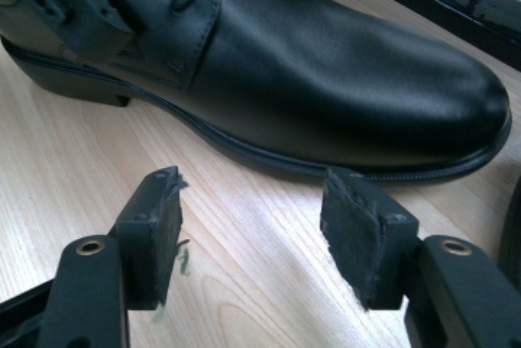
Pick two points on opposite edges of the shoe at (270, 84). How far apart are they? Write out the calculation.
Physical size: about 26.1 cm
Edge pixels: (22, 68), (507, 101)
Size in pixels = sqrt((507 - 22)^2 + (101 - 68)^2) = 486 px
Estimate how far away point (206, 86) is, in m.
0.14
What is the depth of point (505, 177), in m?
0.15
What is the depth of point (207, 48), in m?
0.14
